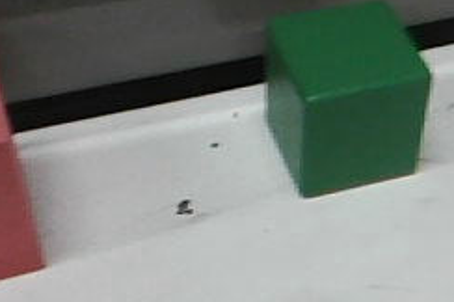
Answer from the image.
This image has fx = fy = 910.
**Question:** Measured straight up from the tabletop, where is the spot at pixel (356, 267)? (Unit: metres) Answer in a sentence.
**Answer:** Its height is 0.000 m.

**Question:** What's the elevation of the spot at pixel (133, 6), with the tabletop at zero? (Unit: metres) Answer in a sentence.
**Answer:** Its height is 0.049 m.

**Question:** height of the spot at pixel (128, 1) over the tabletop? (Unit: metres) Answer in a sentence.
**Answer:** It's 0.051 m up.

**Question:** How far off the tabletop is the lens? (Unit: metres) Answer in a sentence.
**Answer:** It's 0.250 m up.

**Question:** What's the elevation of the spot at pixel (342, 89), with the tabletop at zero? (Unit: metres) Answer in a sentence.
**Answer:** Its height is 0.048 m.

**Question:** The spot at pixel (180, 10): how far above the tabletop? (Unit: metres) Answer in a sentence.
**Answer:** It's 0.043 m up.

